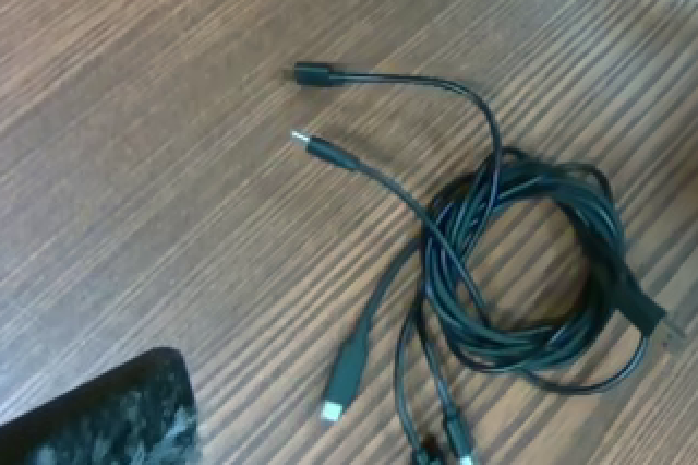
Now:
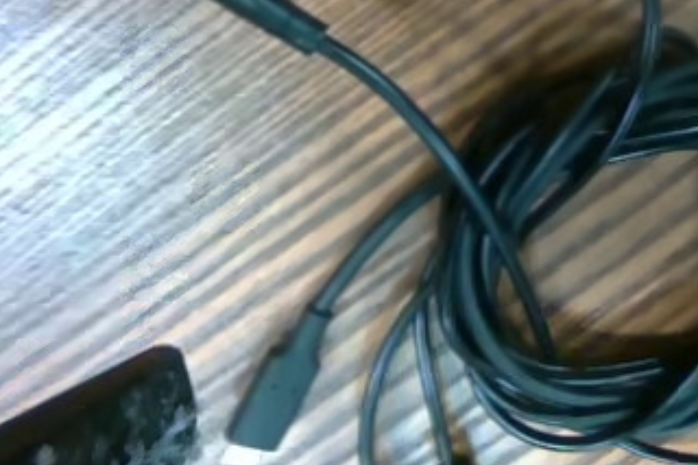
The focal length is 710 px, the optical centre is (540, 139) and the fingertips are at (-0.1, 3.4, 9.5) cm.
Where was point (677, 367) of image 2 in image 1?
[560, 324]
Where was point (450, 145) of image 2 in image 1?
[421, 206]
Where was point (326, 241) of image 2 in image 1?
[364, 284]
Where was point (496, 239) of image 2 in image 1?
[447, 250]
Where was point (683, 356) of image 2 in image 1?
[563, 321]
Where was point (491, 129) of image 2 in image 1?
[437, 204]
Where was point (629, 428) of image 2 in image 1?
[534, 354]
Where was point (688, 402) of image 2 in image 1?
[568, 340]
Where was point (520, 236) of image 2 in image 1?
[462, 259]
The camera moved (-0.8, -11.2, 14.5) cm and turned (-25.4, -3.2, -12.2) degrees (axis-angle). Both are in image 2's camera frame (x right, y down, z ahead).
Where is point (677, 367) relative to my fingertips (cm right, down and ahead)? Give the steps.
In image 1: (560, 324)
Lens distortion: small
Without the rotation = (560, 324) rotated by (25.4, 3.2, 12.2) degrees = (594, 10)
Disparity in y = 10 - 367 = -357 px
Pixels from centre = 10 - 139 = -129 px
Depth = (focal length × move down - pixels from centre × move ahead) / disparity = (710 × (-11.2) - (-129) × 14.5) / (-357) = (-7952 - (-1870.5)) / (-357) = -6081.5 / (-357) = 17.0 cm
Right of the camera = (x - centre x) × depth / focal length = (677 - 540) × 17.0 / 710 = 3.3 cm
Down from the camera = (y - centre y) × depth / focal length = (367 - 139) × 17.0 / 710 = 5.5 cm
From the fingertips = (right, down, depth) - fingertips = (3.3, 5.5, 17.0) - (-0.1, 3.4, 9.5) = (3.4, 2.1, 7.5) cm
Is that point where the fingertips would close? no
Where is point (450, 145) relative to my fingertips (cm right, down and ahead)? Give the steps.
In image 1: (421, 206)
Lens distortion: small
Without the rotation = (421, 206) rotated by (25.4, 3.2, 12.2) degrees = (478, -141)
Disparity in y = -141 - 145 = -286 px
Pixels from centre = -141 - 139 = -280 px
Depth = (focal length × move down - pixels from centre × move ahead) / disparity = (710 × (-11.2) - (-280) × 14.5) / (-286) = (-7952 - (-4060)) / (-286) = -3892 / (-286) = 13.6 cm
Right of the camera = (x - centre x) × depth / focal length = (450 - 540) × 13.6 / 710 = -1.7 cm
Down from the camera = (y - centre y) × depth / focal length = (145 - 139) × 13.6 / 710 = 0.1 cm
From the fingertips = (right, down, depth) - fingertips = (-1.7, 0.1, 13.6) - (-0.1, 3.4, 9.5) = (-1.6, -3.3, 4.1) cm
Is that point where the fingertips would close? no
